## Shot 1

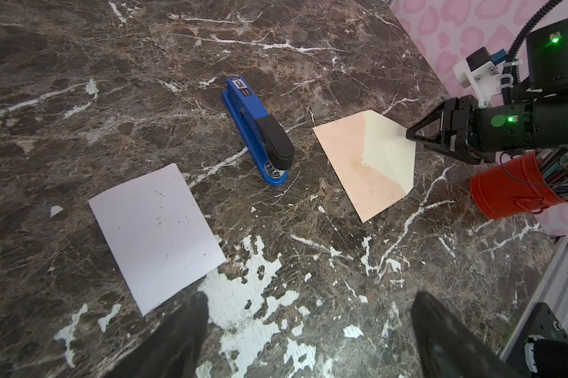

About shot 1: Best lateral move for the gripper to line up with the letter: left.
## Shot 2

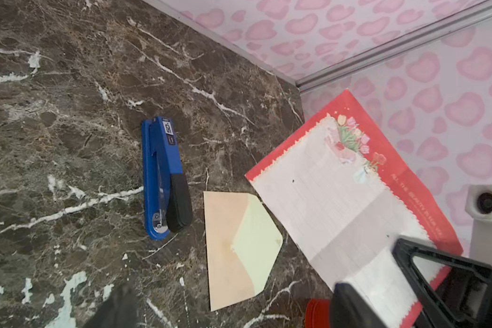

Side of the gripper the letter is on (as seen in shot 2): right
